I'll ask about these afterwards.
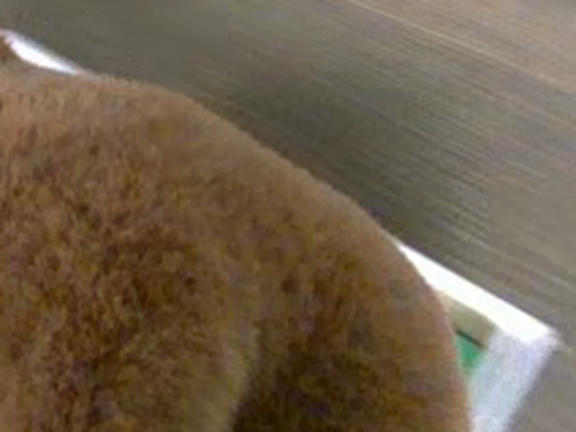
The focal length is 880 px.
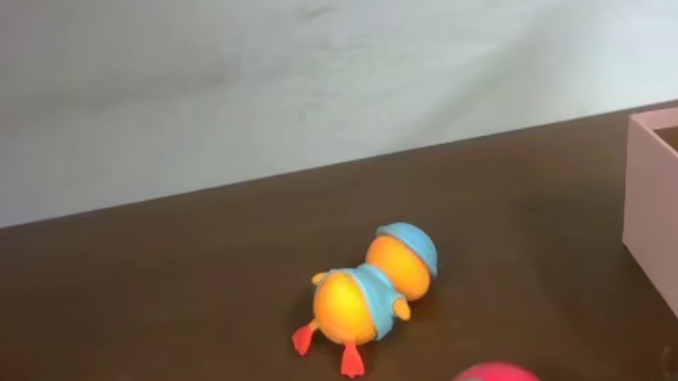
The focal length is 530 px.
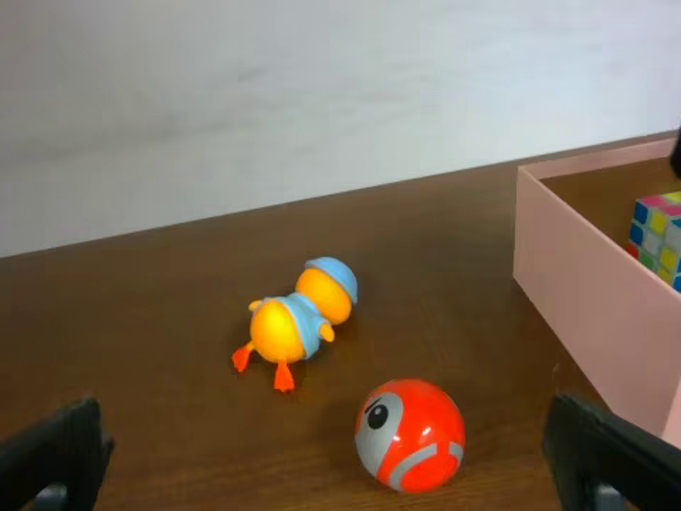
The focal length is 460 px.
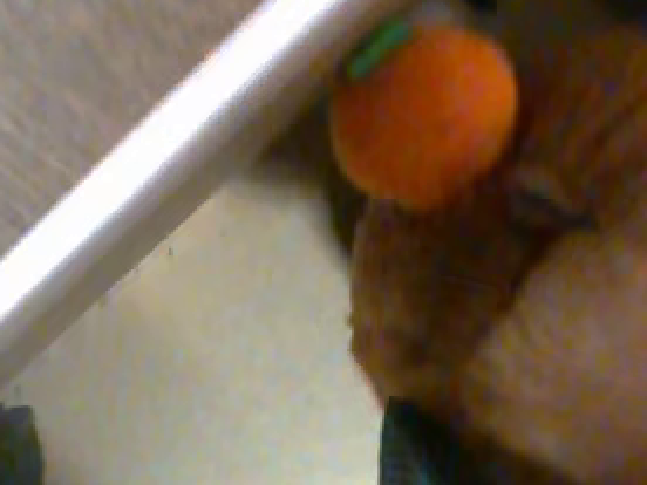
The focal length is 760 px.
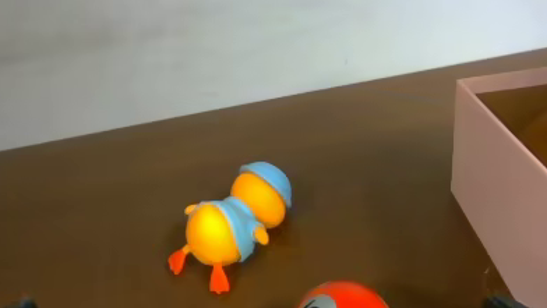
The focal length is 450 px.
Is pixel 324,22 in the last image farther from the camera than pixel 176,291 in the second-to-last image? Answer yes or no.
yes
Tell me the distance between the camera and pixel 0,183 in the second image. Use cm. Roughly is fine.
67
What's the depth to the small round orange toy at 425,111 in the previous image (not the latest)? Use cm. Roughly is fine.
12
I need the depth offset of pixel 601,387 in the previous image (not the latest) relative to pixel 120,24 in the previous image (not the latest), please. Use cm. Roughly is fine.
-4
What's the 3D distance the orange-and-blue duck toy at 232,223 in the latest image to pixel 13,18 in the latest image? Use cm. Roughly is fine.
42
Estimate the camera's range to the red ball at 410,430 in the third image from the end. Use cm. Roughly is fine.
23
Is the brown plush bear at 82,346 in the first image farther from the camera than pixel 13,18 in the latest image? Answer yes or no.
no
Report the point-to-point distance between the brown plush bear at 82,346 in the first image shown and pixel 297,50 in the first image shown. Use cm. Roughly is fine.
33
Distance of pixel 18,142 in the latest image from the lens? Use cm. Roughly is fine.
63
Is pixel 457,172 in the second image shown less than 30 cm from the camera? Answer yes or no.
no
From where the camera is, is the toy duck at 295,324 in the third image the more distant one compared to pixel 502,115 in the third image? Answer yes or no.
no
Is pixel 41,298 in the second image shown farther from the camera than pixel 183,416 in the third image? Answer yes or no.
yes
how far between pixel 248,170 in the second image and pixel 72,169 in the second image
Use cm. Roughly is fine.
20
